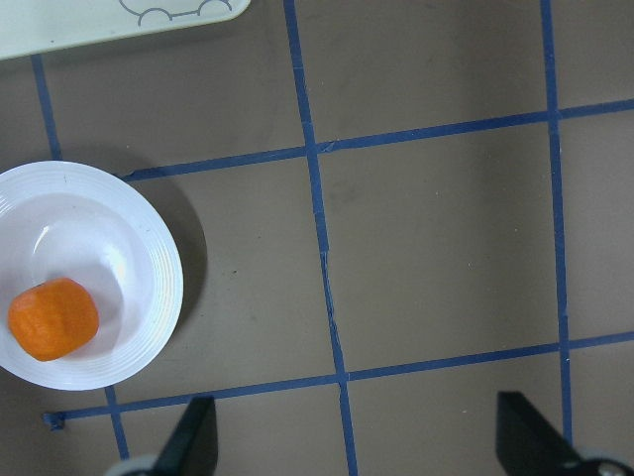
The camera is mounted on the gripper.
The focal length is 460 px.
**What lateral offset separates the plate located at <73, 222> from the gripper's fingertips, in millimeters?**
254 millimeters to the left

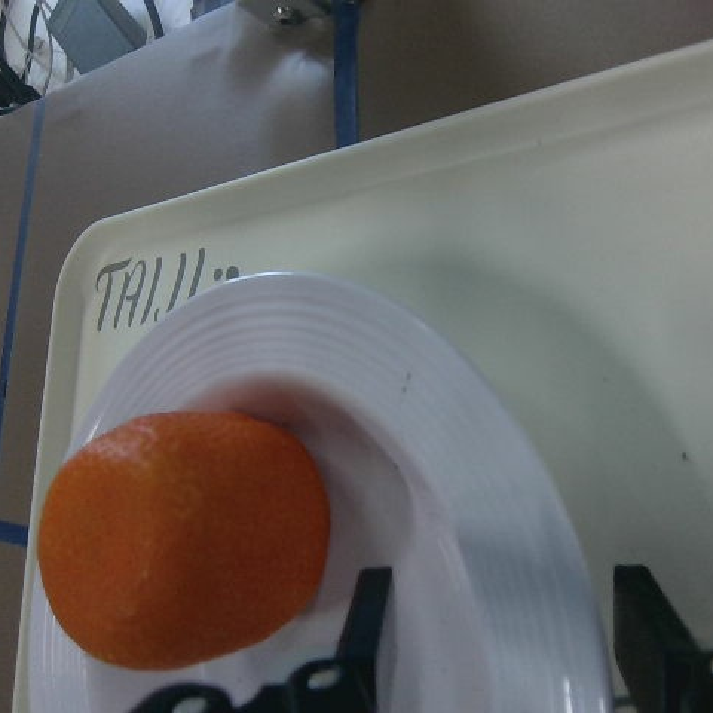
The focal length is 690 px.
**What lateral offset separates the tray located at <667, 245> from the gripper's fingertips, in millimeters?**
44 millimeters to the right

